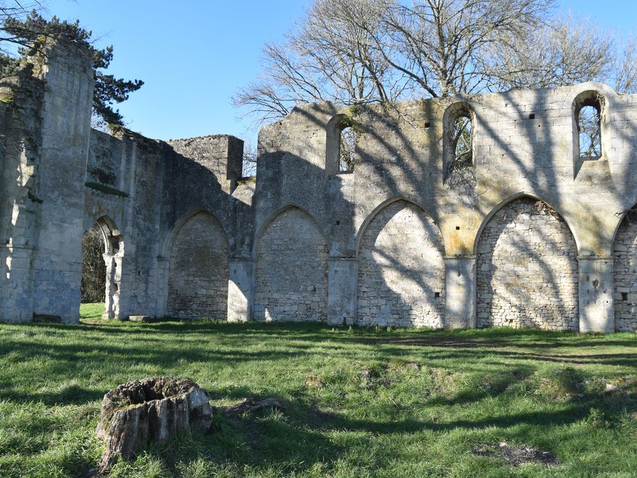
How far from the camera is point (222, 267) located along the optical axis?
16663mm

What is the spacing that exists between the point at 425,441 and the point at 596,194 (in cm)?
919

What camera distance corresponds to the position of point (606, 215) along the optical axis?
41.3 ft

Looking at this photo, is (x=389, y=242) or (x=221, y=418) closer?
(x=221, y=418)

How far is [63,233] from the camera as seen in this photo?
12.9 meters

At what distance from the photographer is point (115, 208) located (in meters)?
15.4

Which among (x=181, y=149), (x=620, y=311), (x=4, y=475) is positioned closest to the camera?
(x=4, y=475)

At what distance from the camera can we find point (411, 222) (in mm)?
14547

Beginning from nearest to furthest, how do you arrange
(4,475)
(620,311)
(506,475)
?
(4,475)
(506,475)
(620,311)

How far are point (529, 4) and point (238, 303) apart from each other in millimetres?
13598

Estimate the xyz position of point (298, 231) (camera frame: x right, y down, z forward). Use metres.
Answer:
(-0.56, -0.22, 15.75)

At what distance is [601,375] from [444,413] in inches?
98.4

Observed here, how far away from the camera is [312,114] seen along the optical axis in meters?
15.8

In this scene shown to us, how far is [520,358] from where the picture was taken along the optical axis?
29.7ft

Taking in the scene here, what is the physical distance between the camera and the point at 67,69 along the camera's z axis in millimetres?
13200

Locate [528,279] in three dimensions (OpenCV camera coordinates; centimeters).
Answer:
(501, 97, 1325)

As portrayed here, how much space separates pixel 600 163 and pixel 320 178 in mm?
6990

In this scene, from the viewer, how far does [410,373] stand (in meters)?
7.96

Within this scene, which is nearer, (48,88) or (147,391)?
(147,391)

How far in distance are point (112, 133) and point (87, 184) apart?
7.78 feet

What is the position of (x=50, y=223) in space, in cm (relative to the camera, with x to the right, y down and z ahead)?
(-614, -35, 1264)

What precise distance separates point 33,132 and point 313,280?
7.77 metres
